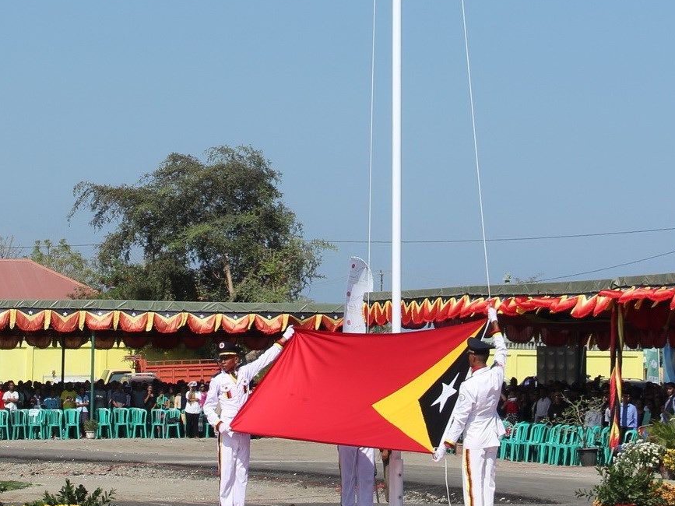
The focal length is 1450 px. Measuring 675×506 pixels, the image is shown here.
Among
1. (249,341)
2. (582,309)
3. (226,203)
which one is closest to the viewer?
(582,309)

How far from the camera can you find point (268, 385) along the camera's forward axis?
14373 mm

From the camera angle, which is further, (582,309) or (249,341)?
(249,341)

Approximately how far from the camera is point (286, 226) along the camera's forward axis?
61.1 metres

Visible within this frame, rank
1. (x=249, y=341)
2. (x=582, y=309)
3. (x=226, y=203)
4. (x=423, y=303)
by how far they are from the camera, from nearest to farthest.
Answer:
(x=582, y=309) → (x=423, y=303) → (x=249, y=341) → (x=226, y=203)

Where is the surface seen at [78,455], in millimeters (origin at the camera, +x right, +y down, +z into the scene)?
(-5273, 4114, 29354)

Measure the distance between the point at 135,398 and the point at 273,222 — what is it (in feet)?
79.0

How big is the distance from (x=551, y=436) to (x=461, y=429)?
16.6m

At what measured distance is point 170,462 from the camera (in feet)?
89.8

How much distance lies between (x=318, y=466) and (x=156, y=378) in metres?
15.9

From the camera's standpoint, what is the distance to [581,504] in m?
19.2

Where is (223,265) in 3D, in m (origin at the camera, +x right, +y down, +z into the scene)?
(-4.80, 0.51, 60.92)

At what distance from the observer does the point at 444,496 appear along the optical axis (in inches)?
810

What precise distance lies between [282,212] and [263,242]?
1.50 metres

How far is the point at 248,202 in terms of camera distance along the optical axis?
6064 cm

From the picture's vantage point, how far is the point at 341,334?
14.3 m

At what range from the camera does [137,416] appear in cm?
3636

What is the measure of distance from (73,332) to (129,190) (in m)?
22.7

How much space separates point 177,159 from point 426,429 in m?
47.0

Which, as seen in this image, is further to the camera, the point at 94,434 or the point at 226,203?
the point at 226,203

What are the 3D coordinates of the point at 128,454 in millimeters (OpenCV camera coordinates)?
(-4318, 4170, 29924)

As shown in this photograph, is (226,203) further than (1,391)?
Yes

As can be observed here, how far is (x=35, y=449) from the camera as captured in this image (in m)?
31.0
